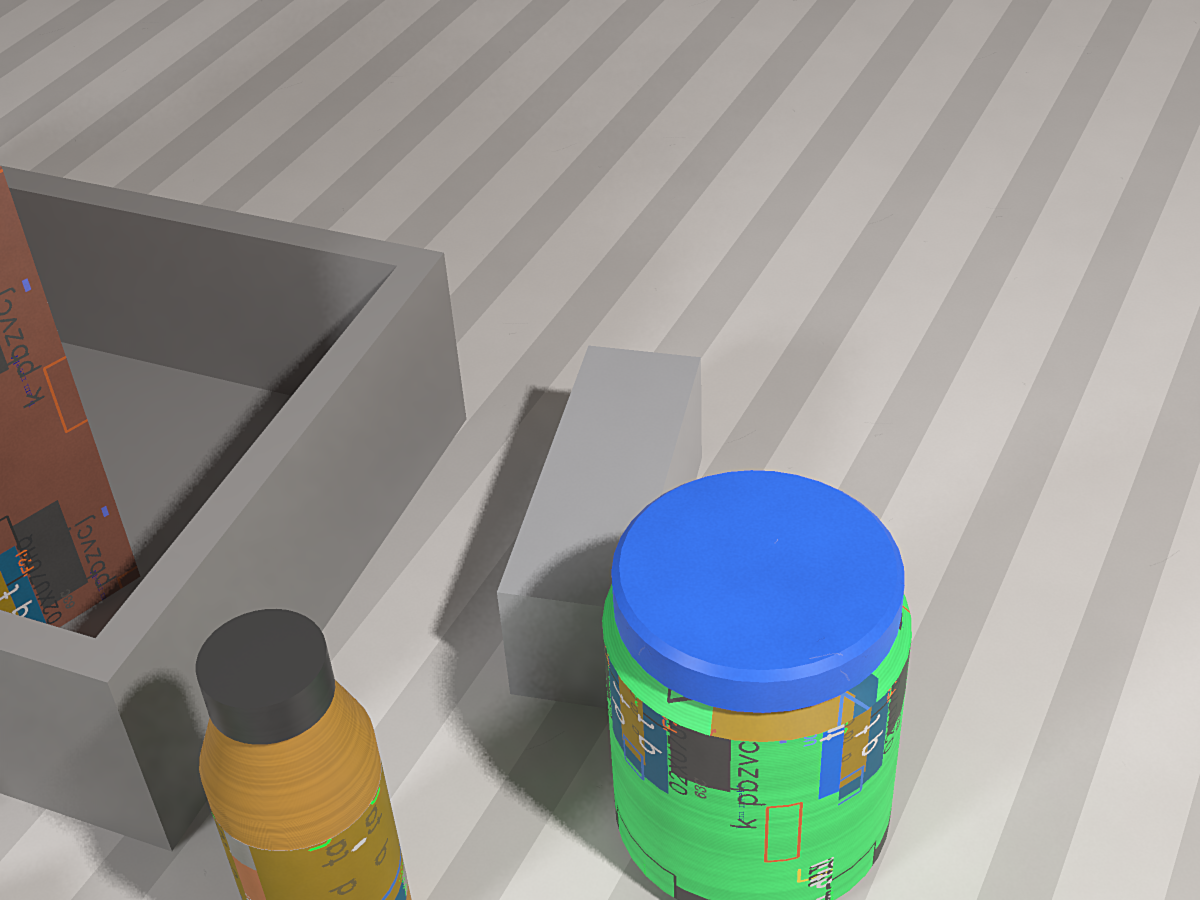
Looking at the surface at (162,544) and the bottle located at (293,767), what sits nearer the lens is the bottle located at (293,767).
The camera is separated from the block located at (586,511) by 502 mm.
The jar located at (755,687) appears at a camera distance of 380 mm.
